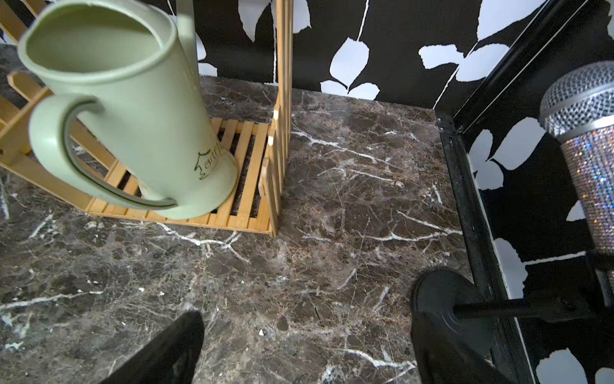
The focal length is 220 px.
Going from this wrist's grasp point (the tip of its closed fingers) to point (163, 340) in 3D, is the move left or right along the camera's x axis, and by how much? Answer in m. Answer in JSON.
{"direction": "left", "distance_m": 0.049}

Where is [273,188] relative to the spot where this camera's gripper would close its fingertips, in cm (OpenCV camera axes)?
(-4.0, -6.1, 18.6)

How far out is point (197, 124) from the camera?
238 mm

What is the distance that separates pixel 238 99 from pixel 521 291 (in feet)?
2.083

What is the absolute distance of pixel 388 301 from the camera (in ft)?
1.036

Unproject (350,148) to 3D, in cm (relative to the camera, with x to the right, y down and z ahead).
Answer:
(9.7, -9.3, 44.4)

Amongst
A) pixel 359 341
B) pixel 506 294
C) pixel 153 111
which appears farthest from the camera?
pixel 506 294

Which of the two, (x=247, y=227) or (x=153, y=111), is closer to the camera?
(x=153, y=111)

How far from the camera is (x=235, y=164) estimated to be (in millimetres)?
365

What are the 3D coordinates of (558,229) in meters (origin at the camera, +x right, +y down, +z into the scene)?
(0.388, 0.045, 0.327)

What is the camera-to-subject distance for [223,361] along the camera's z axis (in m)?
0.270

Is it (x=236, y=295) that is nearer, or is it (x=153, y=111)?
(x=153, y=111)

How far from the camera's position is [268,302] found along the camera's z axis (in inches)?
11.95

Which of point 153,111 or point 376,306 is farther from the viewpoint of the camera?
point 376,306

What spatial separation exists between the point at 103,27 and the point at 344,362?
41.8cm

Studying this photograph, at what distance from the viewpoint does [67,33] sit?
0.592 ft

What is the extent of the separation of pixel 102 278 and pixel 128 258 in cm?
3.6

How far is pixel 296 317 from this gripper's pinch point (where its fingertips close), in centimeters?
22.9

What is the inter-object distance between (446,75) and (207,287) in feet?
1.952

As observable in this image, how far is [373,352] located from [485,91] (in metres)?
0.535

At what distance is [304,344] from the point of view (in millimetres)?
285

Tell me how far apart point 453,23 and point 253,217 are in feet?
1.574

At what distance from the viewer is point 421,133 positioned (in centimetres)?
47.7

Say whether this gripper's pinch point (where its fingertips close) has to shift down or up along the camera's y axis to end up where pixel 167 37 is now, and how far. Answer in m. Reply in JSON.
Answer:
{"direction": "up", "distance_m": 0.174}

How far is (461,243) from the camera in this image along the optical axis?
0.365 metres

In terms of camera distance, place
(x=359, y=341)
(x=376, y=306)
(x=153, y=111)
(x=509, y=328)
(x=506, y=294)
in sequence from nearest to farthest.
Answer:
1. (x=153, y=111)
2. (x=359, y=341)
3. (x=376, y=306)
4. (x=509, y=328)
5. (x=506, y=294)

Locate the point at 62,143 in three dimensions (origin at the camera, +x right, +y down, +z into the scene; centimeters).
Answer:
(-16.2, -3.4, 14.4)
